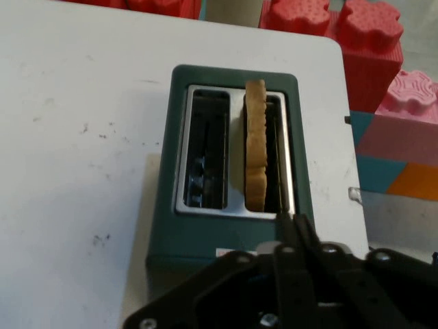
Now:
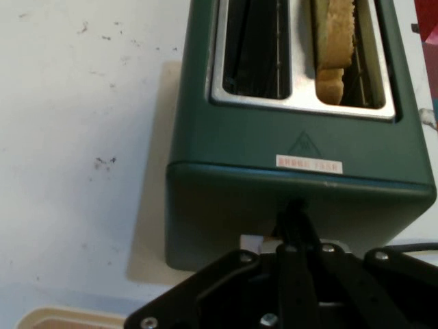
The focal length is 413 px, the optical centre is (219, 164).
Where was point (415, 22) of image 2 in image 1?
[348, 114]
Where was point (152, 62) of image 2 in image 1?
[139, 155]
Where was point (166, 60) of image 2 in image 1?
[150, 153]
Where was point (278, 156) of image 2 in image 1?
[217, 249]
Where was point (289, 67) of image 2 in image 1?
[228, 185]
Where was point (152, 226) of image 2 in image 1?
[138, 290]
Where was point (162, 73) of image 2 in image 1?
[147, 164]
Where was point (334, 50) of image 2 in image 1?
[253, 177]
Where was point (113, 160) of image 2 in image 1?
[108, 236]
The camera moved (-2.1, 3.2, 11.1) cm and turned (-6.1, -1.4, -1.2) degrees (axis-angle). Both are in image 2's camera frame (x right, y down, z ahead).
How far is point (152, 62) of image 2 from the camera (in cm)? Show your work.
Same point in image 1: (139, 155)
Lens distortion: small
With the camera's turn undone = (139, 155) rotated by (6.1, 1.4, 1.2) degrees = (149, 109)
Disparity in y = 109 − 62 = 47 px
Pixels from centre = 109 − 164 = -55 px
Depth = (focal length × move down − pixels from centre × move ahead) / disparity = (413 × 3.2 − (-55) × 11.1) / 47 = (1321.6 − (-610.5)) / 47 = 1932.1 / 47 = 41.1 cm
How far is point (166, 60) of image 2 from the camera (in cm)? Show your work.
Same point in image 1: (150, 153)
Lens distortion: small
With the camera's turn undone = (150, 153) rotated by (6.1, 1.4, 1.2) degrees = (160, 107)
Disparity in y = 107 − 60 = 47 px
Pixels from centre = 107 − 164 = -57 px
Depth = (focal length × move down − pixels from centre × move ahead) / disparity = (413 × 3.2 − (-57) × 11.1) / 47 = (1321.6 − (-632.7)) / 47 = 1954.3 / 47 = 41.6 cm
